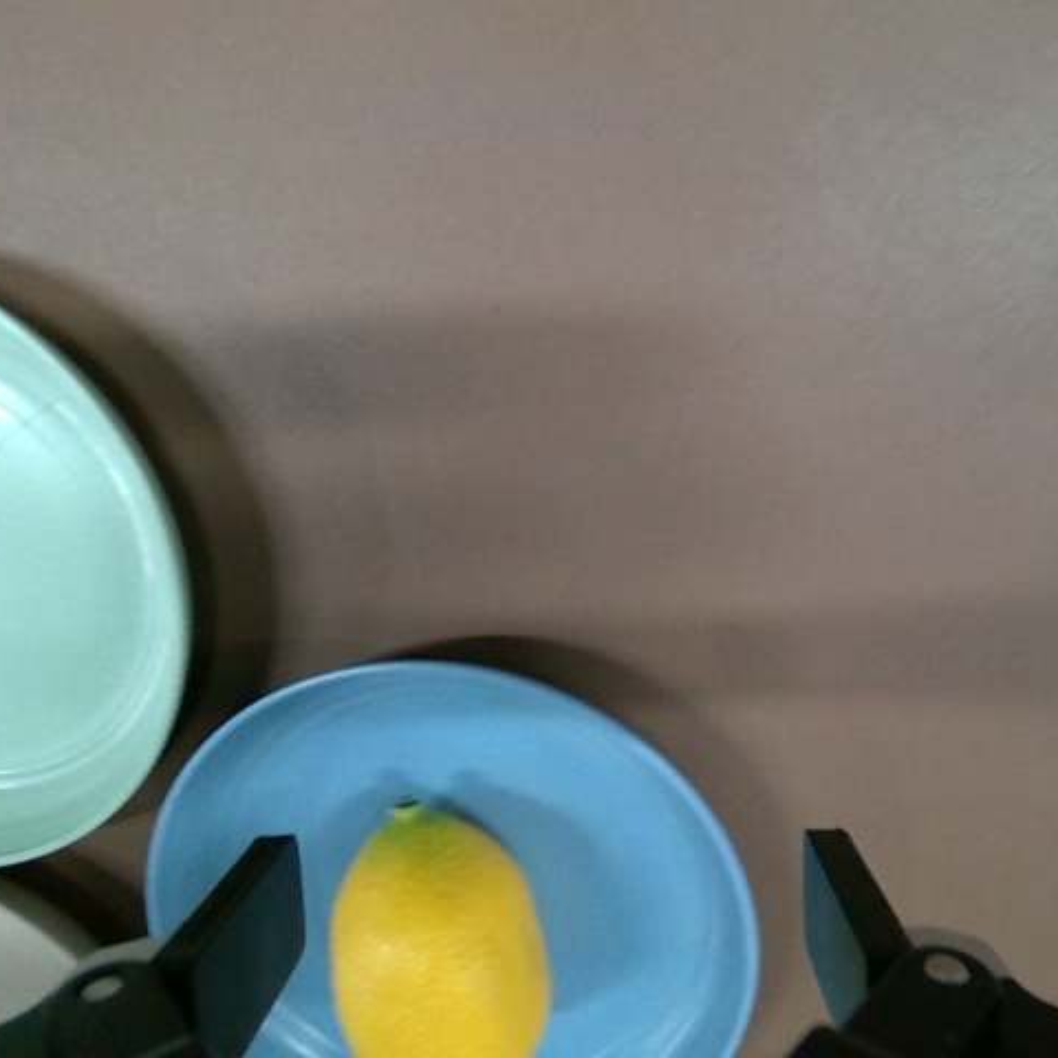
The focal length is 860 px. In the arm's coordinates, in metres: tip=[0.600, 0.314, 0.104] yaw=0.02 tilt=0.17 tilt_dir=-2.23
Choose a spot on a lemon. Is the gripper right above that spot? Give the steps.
Lemon: pixel (437, 935)
Spot straight below the gripper: (611, 638)
Error right in the picture ≈ -0.045 m
Error up in the picture ≈ -0.071 m
Picture right, in the arm's axes = (cos(yaw), sin(yaw)) = (cos(0.02), sin(0.02)) = (1.000, 0.020)
Picture up, in the arm's axes = (-sin(yaw), cos(yaw)) = (-0.020, 1.000)
Move = error right × picture right + error up × picture up = -0.045 × (1.000, 0.020) + (-0.071) × (-0.020, 1.000) = (-0.044, -0.072) m
Target = tip + move = (0.600, 0.314) + (-0.044, -0.072) = (0.556, 0.242) m
Distance to move = √((-0.044)² + (-0.072)²) = 0.084 m
Lined up (within 0.02 m)? 0.084 ≥ 0.02, so no
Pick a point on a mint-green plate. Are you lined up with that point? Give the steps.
Mint-green plate: pixel (45, 585)
Spot straight below the gripper: (611, 638)
Error right in the picture ≈ -0.183 m
Error up in the picture ≈ 0.017 m
Picture right, in the arm's axes = (cos(yaw), sin(yaw)) = (cos(0.02), sin(0.02)) = (1.000, 0.020)
Picture up, in the arm's axes = (-sin(yaw), cos(yaw)) = (-0.020, 1.000)
Move = error right × picture right + error up × picture up = -0.183 × (1.000, 0.020) + 0.017 × (-0.020, 1.000) = (-0.183, 0.013) m
Target = tip + move = (0.600, 0.314) + (-0.183, 0.013) = (0.417, 0.327) m
Distance to move = √((-0.183)² + 0.013²) = 0.183 m
Lined up (within 0.02 m)? 0.183 ≥ 0.02, so no
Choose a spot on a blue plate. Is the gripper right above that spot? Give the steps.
Blue plate: pixel (638, 882)
Spot straight below the gripper: (611, 638)
Error right in the picture ≈ 0.008 m
Error up in the picture ≈ -0.083 m
Picture right, in the arm's axes = (cos(yaw), sin(yaw)) = (cos(0.02), sin(0.02)) = (1.000, 0.020)
Picture up, in the arm's axes = (-sin(yaw), cos(yaw)) = (-0.020, 1.000)
Move = error right × picture right + error up × picture up = 0.008 × (1.000, 0.020) + (-0.083) × (-0.020, 1.000) = (0.010, -0.083) m
Target = tip + move = (0.600, 0.314) + (0.010, -0.083) = (0.610, 0.231) m
Distance to move = √(0.010² + (-0.083)²) = 0.084 m
Lined up (within 0.02 m)? 0.084 ≥ 0.02, so no
